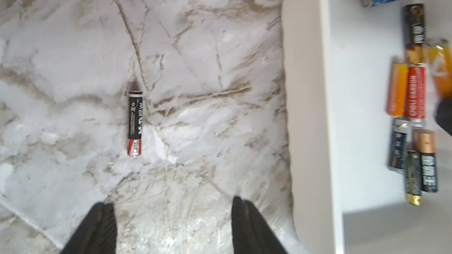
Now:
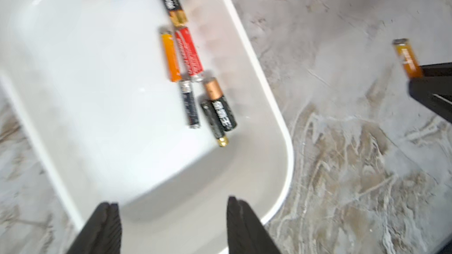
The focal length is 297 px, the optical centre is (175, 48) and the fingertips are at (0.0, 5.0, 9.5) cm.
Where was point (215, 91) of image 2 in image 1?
[428, 145]
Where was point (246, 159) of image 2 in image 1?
[434, 232]
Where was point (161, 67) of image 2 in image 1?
[382, 95]
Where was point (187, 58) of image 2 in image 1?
[415, 98]
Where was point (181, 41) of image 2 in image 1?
[416, 79]
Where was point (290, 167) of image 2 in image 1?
out of view
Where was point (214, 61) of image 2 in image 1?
[435, 114]
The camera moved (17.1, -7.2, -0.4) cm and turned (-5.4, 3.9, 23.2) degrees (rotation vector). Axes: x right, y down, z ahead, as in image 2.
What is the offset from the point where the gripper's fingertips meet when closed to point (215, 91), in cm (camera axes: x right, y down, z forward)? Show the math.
Same point in image 1: (428, 145)
Lens distortion: small
With the camera's turn undone = (428, 145) rotated by (5.4, -3.9, -23.2) degrees = (404, 16)
Disparity in x = 404 - 215 = 189 px
Pixels from centre = 404 - 175 = 229 px
Depth = (focal length * move right - pixels from centre * move ahead) / disparity = (297 * 17.1 - 229 * (-0.4)) / 189 = (5078.7 - (-91.6)) / 189 = 5170.3 / 189 = 27.4 cm
Right of the camera ~ 3.7 cm
Down from the camera ~ 3.7 cm
From the fingertips = (right, down, depth) - fingertips = (3.7, 3.7, 27.4) - (0.0, 5.0, 9.5) = (3.7, -1.3, 17.9) cm
Between the fingers? no
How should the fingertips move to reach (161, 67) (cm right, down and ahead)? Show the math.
Same point in image 1: (382, 95)
Lens distortion: small
With the camera's turn undone = (382, 95) rotated by (5.4, -3.9, -23.2) degrees = (350, -12)
Disparity in x = 350 - 161 = 189 px
Pixels from centre = 350 - 175 = 175 px
Depth = (focal length * move right - pixels from centre * move ahead) / disparity = (297 * 17.1 - 175 * (-0.4)) / 189 = (5078.7 - (-70)) / 189 = 5148.7 / 189 = 27.2 cm
Right of the camera = (x - centre x) * depth / focal length = (161 - 175) * 27.2 / 297 = -1.3 cm
Down from the camera = (y - centre y) * depth / focal length = (67 - 48) * 27.2 / 297 = 1.7 cm
From the fingertips = (right, down, depth) - fingertips = (-1.3, 1.7, 27.2) - (0.0, 5.0, 9.5) = (-1.3, -3.3, 17.7) cm
Between the fingers? no
